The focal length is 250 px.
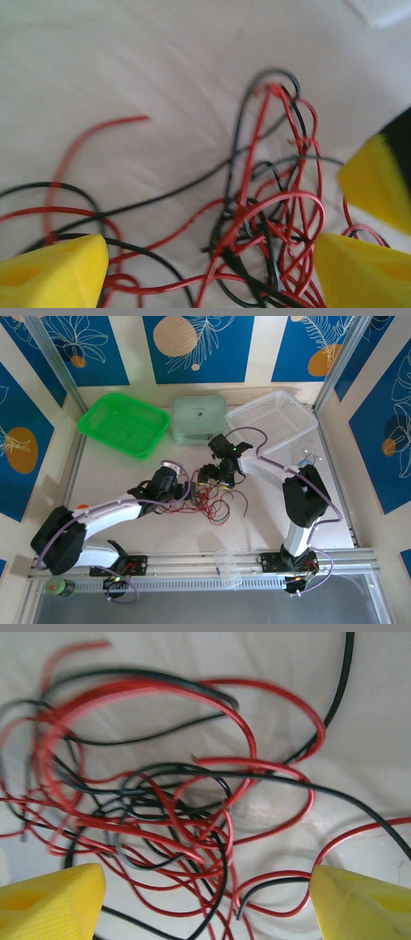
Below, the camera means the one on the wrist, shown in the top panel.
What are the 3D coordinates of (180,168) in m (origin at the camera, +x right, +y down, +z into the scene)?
(-0.018, 0.011, 0.185)

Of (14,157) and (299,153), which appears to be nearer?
(14,157)

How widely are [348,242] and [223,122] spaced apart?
5.57 inches

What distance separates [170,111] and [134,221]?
85 millimetres

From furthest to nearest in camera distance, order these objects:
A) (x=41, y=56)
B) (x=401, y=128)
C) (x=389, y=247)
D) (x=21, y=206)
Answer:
(x=389, y=247) → (x=41, y=56) → (x=21, y=206) → (x=401, y=128)

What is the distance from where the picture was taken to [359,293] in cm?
6.8

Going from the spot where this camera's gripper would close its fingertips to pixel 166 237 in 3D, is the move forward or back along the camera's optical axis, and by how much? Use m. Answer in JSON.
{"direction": "forward", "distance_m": 0.074}

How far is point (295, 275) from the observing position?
186 mm

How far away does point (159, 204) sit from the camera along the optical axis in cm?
17.2

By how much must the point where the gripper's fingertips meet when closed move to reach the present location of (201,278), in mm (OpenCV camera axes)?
(-4, 45, 67)

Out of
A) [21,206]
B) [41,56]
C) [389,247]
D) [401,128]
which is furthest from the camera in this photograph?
[389,247]

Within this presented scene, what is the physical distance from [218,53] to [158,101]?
76mm

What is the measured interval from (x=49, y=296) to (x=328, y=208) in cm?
20.7

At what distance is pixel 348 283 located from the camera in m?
0.07

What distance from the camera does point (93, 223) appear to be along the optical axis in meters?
0.16

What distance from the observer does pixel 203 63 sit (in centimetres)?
21.9

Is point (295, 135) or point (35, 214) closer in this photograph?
point (35, 214)

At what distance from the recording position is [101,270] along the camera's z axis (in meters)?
0.09

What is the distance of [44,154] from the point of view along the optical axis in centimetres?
16.0

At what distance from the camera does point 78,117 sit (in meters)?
0.17

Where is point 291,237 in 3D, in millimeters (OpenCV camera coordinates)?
(64, 63, 188)

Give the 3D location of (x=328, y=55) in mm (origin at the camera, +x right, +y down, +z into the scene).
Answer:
(132, -106, 271)

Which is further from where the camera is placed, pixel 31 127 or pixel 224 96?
pixel 224 96

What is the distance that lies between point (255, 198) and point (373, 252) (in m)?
0.12

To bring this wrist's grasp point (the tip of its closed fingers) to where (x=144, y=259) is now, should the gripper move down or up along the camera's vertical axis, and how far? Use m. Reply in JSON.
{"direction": "down", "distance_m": 0.032}

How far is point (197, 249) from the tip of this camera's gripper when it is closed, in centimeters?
8.3

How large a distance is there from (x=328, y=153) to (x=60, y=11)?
253mm
